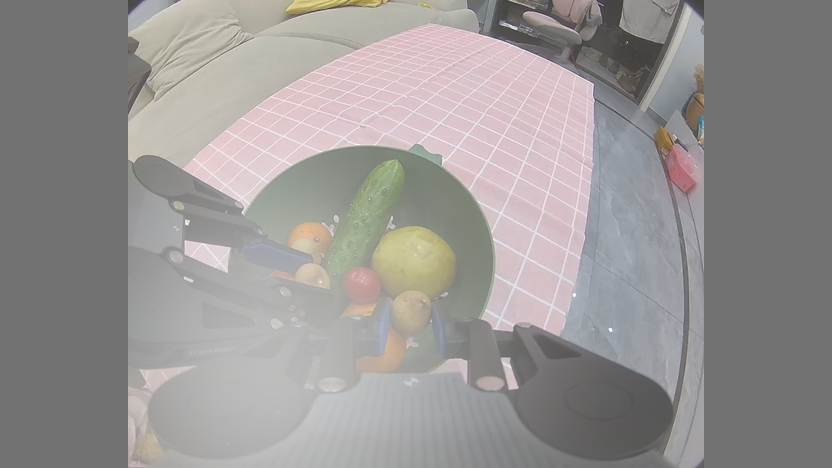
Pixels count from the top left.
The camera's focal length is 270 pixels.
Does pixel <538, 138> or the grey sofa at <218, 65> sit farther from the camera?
I'd go with the grey sofa at <218, 65>.
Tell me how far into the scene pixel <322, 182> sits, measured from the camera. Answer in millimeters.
Its depth is about 236 mm.
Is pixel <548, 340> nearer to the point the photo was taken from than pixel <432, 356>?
Yep
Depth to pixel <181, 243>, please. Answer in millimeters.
Maybe 89 mm.
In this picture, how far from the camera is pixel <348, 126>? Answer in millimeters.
About 363 mm.
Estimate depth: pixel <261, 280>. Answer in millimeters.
Pixel <261, 280> sits about 124 mm away.
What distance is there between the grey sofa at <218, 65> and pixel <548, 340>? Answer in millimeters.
About 956 mm, straight-line.
